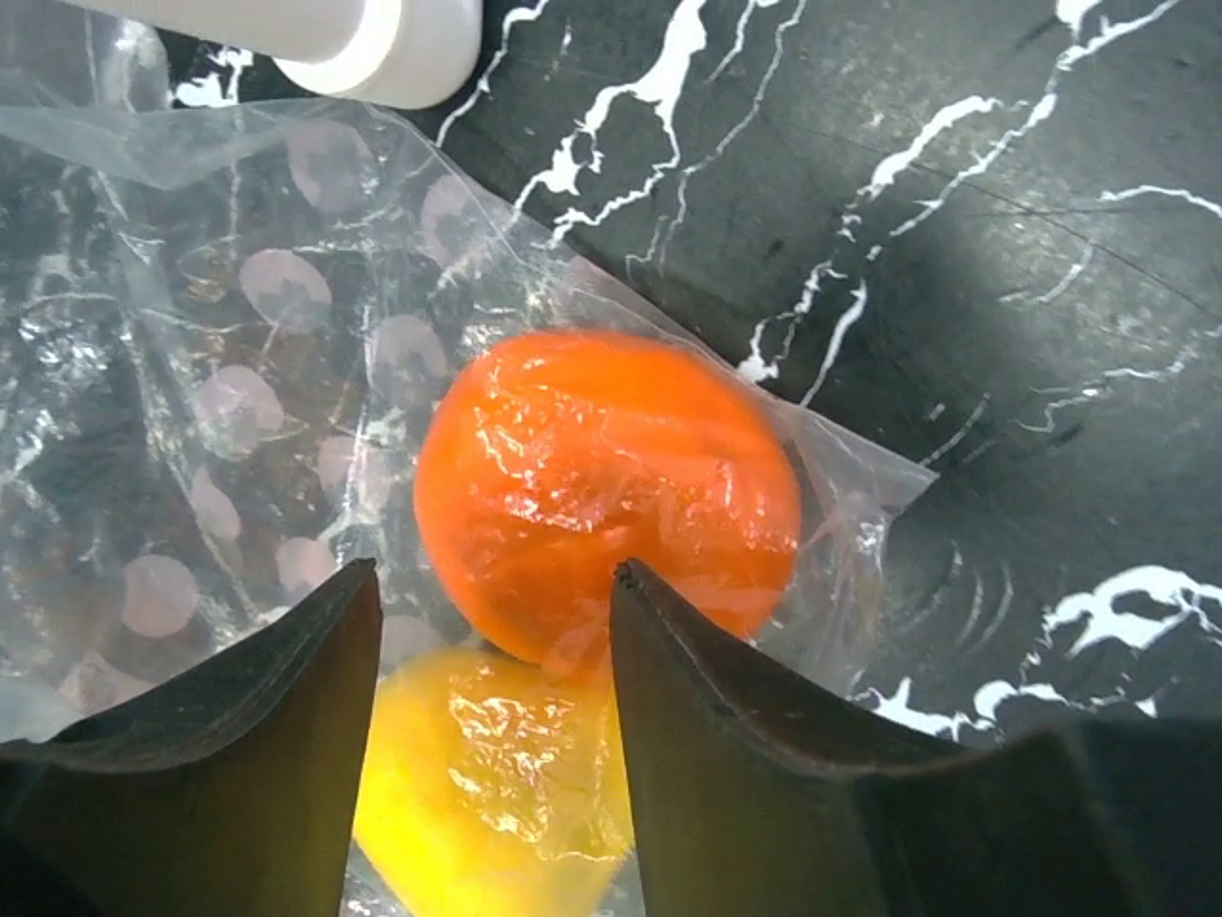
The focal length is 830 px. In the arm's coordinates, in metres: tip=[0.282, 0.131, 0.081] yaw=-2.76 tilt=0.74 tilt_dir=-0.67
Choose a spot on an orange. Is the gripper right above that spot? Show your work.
Orange: at (600, 459)
Going straight down, the gripper lands at: (539, 534)
Offset right in the image: about 0.012 m
Offset up in the image: about 0.016 m
Image right, in the arm's axes = (cos(yaw), sin(yaw)) = (cos(-2.76), sin(-2.76)) = (-0.928, -0.372)
Image up, in the arm's axes = (-sin(yaw), cos(yaw)) = (0.372, -0.928)
Move = offset right * image right + offset up * image up = 0.012 * (-0.928, -0.372) + 0.016 * (0.372, -0.928) = (-0.005, -0.019) m
Goal = tip + move = (0.282, 0.131) + (-0.005, -0.019) = (0.277, 0.112) m
Distance to move = sqrt((-0.005)^2 + (-0.019)^2) = 0.01965 m
Lined up (within 0.02 m)? 0.01965 < 0.02, so yes
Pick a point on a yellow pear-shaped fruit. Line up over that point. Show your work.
Yellow pear-shaped fruit: at (493, 807)
Going straight down, the gripper lands at: (539, 534)
Offset right in the image: about -0.010 m
Offset up in the image: about -0.069 m
Image right, in the arm's axes = (cos(yaw), sin(yaw)) = (cos(-2.76), sin(-2.76)) = (-0.928, -0.372)
Image up, in the arm's axes = (-sin(yaw), cos(yaw)) = (0.372, -0.928)
Move = offset right * image right + offset up * image up = -0.010 * (-0.928, -0.372) + (-0.069) * (0.372, -0.928) = (-0.016, 0.068) m
Goal = tip + move = (0.282, 0.131) + (-0.016, 0.068) = (0.266, 0.199) m
Distance to move = sqrt((-0.016)^2 + 0.068^2) = 0.070 m
Lined up before moving (within 0.02 m)? 0.070 >= 0.02, so no
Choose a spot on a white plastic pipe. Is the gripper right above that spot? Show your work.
White plastic pipe: at (386, 52)
Going straight down, the gripper lands at: (539, 534)
Offset right in the image: about -0.031 m
Offset up in the image: about 0.093 m
Image right, in the arm's axes = (cos(yaw), sin(yaw)) = (cos(-2.76), sin(-2.76)) = (-0.928, -0.372)
Image up, in the arm's axes = (-sin(yaw), cos(yaw)) = (0.372, -0.928)
Move = offset right * image right + offset up * image up = -0.031 * (-0.928, -0.372) + 0.093 * (0.372, -0.928) = (0.063, -0.075) m
Goal = tip + move = (0.282, 0.131) + (0.063, -0.075) = (0.345, 0.056) m
Distance to move = sqrt(0.063^2 + (-0.075)^2) = 0.098 m
Lined up (within 0.02 m)? 0.098 >= 0.02, so no
